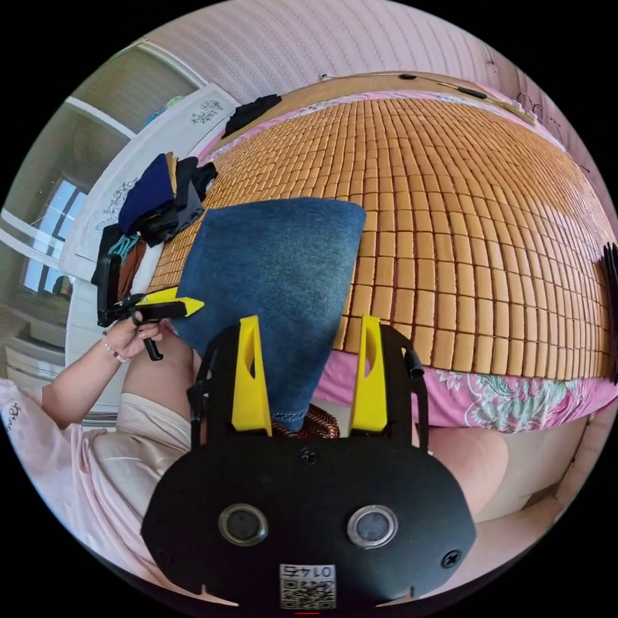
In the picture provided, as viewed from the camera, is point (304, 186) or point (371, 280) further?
point (304, 186)

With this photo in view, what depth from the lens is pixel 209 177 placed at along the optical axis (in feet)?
1.759

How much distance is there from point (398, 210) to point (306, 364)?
26.3cm

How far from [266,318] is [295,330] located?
4.0cm

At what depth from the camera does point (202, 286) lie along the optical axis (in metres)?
0.274

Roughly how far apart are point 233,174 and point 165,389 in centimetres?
72.5

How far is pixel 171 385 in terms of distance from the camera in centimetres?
35.9

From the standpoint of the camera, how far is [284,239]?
0.225 m

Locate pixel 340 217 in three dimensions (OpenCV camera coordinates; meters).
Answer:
(0.037, -0.123, 0.207)

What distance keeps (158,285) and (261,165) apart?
574mm

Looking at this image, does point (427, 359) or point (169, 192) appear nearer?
point (427, 359)

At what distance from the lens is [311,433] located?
551 mm

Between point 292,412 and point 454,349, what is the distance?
0.666 ft

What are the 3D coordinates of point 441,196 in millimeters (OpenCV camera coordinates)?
(211, -192, 209)

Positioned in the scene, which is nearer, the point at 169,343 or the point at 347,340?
the point at 347,340

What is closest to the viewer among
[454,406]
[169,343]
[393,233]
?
[454,406]

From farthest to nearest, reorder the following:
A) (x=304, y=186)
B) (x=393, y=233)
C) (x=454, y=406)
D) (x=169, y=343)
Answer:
(x=169, y=343) → (x=304, y=186) → (x=393, y=233) → (x=454, y=406)

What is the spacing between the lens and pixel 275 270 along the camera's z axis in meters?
0.223

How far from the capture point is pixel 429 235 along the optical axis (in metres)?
0.207

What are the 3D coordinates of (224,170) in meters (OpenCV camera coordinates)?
(-0.373, -0.617, 0.577)

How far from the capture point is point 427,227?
21.0cm

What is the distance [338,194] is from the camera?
0.292m

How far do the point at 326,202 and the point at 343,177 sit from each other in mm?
158
